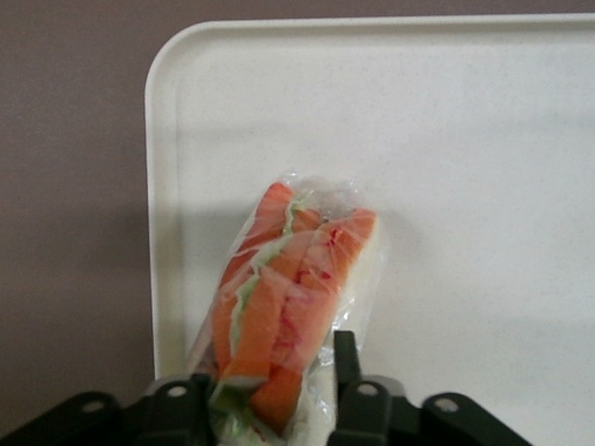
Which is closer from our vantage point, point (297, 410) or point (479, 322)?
point (297, 410)

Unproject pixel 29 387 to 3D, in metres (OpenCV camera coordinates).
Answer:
(-0.147, 0.091, 0.260)

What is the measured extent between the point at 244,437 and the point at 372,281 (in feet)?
0.358

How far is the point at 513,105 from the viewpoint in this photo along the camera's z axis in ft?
0.666

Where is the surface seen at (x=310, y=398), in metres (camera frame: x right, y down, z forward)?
(0.004, 0.053, 0.139)

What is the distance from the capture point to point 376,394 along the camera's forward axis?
0.115 meters

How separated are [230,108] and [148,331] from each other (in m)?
0.124

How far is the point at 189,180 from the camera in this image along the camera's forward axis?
0.228 m

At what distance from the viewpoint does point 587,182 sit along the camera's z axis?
0.666 feet

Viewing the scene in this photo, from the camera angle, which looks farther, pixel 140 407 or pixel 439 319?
pixel 439 319

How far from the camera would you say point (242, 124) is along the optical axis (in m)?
0.221

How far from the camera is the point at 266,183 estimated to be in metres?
0.223

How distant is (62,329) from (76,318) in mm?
10

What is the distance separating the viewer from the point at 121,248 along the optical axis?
0.241 m

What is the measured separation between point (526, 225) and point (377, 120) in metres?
0.086

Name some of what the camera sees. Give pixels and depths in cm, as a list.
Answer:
- sandwich (288, 296): 15.2 cm
- beige tray (528, 155): 20.5 cm

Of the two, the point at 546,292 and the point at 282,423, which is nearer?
the point at 282,423

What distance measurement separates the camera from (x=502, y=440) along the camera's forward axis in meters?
0.095
